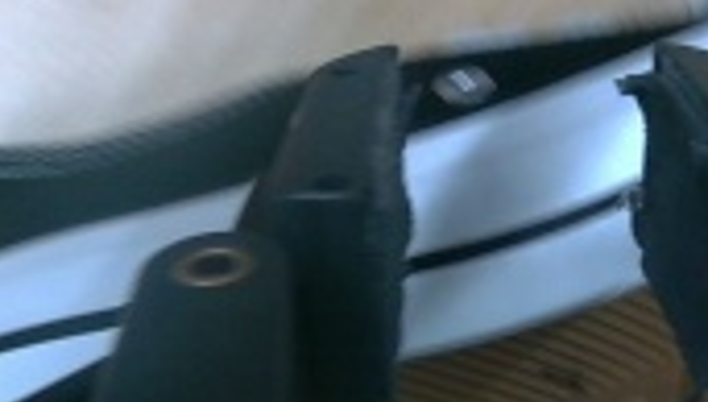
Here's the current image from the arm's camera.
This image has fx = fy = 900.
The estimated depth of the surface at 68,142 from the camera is 7.3 inches.
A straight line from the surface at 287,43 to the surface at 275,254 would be 4.4 inches long.
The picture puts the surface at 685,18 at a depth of 6.6 inches.
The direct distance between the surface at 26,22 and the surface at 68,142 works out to 1.0 inches.
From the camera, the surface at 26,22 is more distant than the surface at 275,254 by 4.3 inches.
